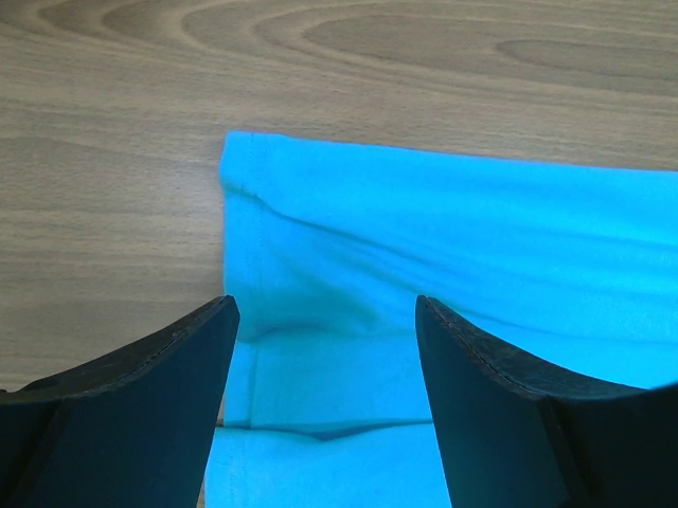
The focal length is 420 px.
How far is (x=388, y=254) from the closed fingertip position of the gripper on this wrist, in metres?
0.067

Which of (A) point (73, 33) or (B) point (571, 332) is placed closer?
(A) point (73, 33)

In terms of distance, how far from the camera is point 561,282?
0.701 ft

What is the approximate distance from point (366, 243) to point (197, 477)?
12.6 centimetres

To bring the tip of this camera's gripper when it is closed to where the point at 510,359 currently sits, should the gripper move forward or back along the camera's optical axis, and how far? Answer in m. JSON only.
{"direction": "back", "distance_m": 0.063}

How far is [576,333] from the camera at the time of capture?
0.217 meters

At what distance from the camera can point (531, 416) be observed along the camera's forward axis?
0.062 meters

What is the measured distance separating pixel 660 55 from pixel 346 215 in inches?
7.16

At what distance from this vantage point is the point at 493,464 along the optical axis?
0.078m

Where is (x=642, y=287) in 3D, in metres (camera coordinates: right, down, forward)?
(0.159, 0.015, 0.217)

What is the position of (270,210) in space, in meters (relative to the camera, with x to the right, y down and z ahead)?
(-0.034, -0.024, 0.200)

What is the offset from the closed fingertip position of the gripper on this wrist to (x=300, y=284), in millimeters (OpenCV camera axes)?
(-15, -4, 55)

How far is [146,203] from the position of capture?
0.647 ft

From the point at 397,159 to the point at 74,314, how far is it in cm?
17.4

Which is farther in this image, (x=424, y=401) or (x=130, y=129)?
(x=424, y=401)

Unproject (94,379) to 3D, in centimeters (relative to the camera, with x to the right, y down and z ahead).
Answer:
(-4.6, 2.2, 7.7)

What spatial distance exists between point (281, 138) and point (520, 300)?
0.477ft

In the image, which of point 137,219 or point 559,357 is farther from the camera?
point 559,357

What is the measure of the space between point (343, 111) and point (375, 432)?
0.162 metres

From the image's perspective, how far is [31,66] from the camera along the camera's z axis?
0.618 feet

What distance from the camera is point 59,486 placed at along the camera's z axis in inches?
2.42

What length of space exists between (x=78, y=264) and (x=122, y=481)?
6.08 inches

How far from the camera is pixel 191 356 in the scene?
10.7 centimetres

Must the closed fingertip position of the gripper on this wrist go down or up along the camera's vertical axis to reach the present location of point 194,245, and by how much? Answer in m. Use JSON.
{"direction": "up", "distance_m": 0.023}

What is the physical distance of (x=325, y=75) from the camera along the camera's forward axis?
19.9 centimetres
